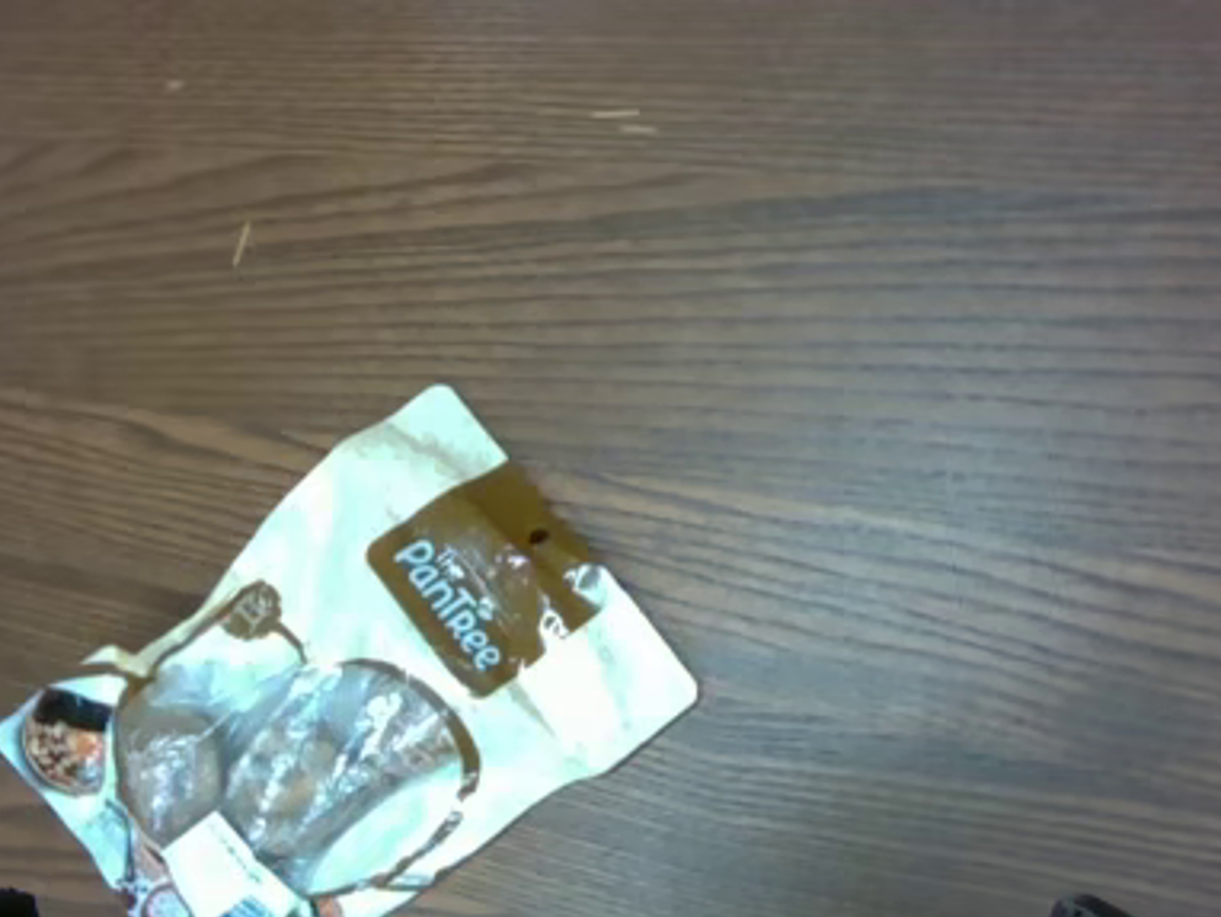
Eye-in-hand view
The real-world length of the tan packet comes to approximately 0.222m.
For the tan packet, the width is 0.141m.
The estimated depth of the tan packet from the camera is 0.369m.
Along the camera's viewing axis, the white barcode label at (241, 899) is 0.384m out.
